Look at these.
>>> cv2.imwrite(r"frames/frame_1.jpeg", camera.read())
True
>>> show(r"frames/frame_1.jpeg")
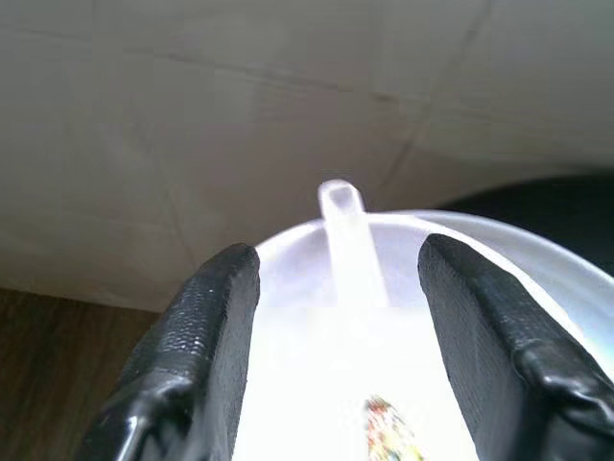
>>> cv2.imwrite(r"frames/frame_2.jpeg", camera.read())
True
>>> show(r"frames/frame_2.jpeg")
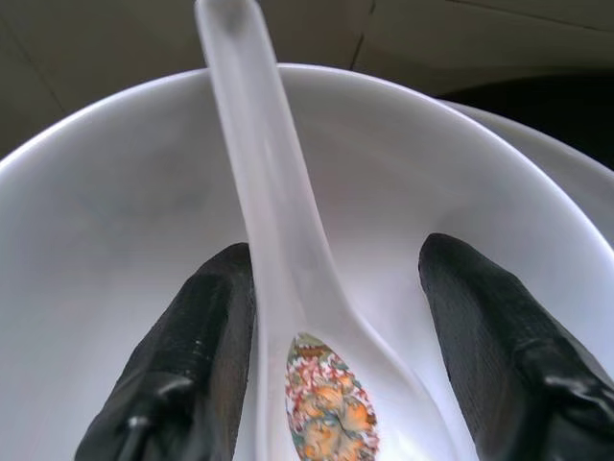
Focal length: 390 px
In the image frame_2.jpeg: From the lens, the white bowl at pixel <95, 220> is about 99 millimeters away.
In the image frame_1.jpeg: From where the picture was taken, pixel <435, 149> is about 245 millimeters away.
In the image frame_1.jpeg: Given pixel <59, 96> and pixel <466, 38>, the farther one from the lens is pixel <59, 96>.
